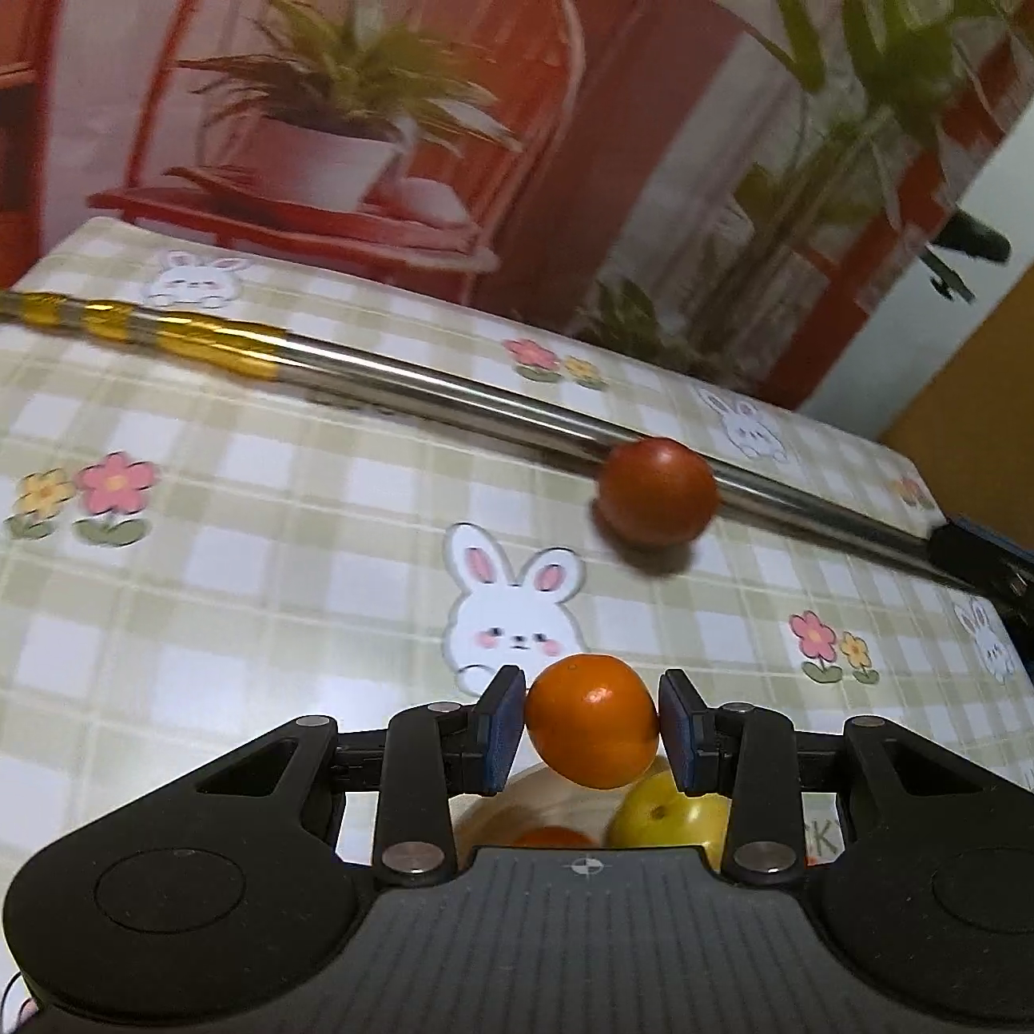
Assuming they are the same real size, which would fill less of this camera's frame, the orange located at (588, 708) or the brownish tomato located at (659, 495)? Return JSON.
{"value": "the brownish tomato"}

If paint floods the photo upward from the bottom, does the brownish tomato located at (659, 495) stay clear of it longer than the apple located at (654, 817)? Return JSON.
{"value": "yes"}

